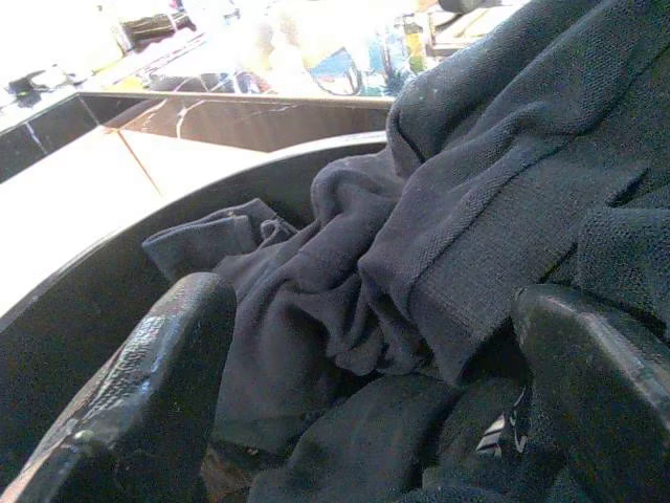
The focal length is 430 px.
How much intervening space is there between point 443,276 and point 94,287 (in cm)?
20.9

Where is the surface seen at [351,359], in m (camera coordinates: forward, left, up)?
(0.192, -0.006, -0.049)

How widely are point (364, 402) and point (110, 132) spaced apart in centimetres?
104.0

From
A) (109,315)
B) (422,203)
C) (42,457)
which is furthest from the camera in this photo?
(109,315)

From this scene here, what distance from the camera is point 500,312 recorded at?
0.104 meters

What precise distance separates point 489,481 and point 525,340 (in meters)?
0.048

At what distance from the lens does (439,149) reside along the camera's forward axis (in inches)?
6.49

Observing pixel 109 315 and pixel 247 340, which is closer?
pixel 247 340

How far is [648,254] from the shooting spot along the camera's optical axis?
7.7cm

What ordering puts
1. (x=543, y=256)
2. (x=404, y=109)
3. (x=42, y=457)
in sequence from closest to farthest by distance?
(x=42, y=457) → (x=543, y=256) → (x=404, y=109)

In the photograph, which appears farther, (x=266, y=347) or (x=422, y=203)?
(x=266, y=347)

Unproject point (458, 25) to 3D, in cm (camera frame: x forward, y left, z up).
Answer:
(49.0, -13.8, 25.9)

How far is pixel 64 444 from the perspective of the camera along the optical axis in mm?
54

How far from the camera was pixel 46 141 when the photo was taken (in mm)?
954

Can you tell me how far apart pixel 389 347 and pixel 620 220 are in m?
0.115

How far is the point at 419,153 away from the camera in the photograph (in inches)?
6.77

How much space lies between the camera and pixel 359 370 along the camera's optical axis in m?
0.195

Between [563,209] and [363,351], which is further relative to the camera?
[363,351]

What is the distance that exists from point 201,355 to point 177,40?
1.187m

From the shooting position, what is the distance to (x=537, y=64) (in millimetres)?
124

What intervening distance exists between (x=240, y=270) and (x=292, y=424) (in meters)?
0.086

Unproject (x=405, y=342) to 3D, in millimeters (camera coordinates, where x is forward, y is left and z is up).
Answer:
(166, -26, -35)

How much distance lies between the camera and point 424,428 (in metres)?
0.162
